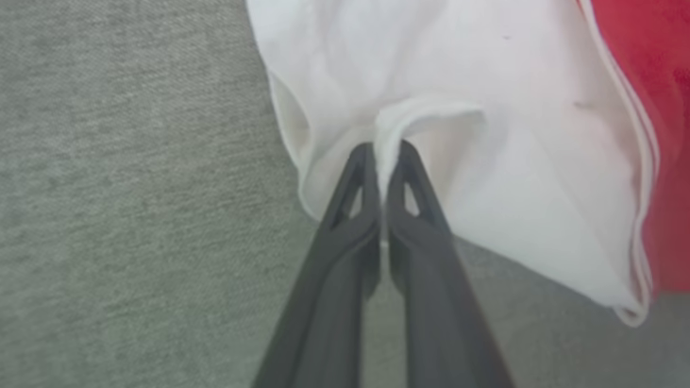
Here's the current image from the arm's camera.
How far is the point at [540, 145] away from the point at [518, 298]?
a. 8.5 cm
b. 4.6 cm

b

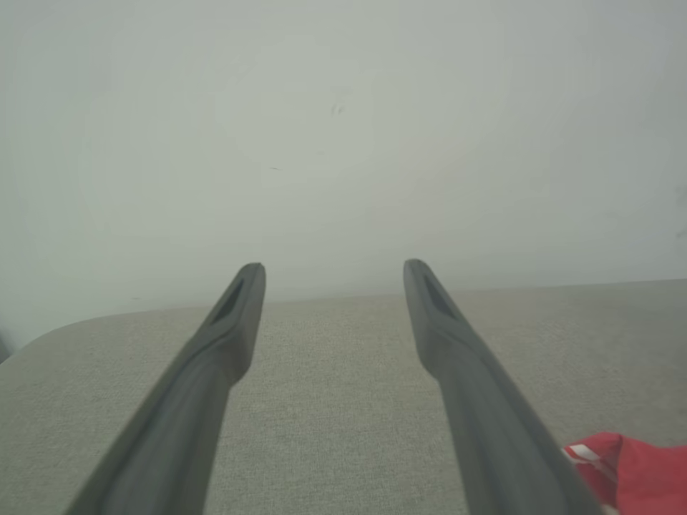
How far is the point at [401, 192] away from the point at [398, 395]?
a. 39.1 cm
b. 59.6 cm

a

